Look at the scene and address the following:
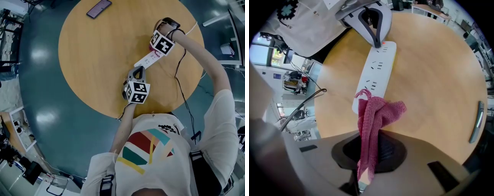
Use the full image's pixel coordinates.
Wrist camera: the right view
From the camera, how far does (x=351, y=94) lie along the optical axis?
0.169 m

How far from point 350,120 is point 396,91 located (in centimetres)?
15.1

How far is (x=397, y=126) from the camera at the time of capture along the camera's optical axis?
117 mm

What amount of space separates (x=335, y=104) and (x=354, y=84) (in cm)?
10.5

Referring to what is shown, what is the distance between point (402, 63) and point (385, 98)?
0.309ft

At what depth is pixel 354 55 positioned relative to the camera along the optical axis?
0.182 metres

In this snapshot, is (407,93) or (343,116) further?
(343,116)

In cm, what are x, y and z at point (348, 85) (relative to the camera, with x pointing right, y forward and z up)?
(-7.0, 17.5, 4.5)

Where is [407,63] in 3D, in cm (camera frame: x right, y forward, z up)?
(9.0, 11.1, 8.7)

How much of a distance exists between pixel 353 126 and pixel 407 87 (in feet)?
0.577

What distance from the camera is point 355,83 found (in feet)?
0.542

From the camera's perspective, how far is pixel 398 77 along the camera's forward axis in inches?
4.72

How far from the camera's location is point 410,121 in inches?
4.28

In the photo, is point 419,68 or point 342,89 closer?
point 419,68

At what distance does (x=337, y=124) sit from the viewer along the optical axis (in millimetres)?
190

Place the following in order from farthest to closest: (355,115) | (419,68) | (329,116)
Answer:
(329,116)
(355,115)
(419,68)

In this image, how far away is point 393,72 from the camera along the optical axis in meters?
0.124
